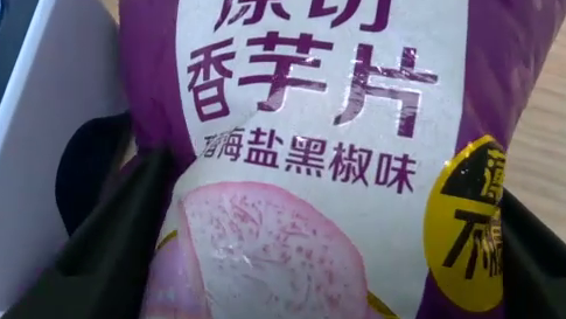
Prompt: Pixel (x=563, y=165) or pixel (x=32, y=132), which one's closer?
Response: pixel (x=32, y=132)

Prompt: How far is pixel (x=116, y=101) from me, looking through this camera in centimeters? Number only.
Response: 14.4

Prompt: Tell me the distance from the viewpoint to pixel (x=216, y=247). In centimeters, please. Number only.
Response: 7.3

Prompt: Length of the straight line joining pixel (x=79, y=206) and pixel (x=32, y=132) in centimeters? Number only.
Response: 3.6

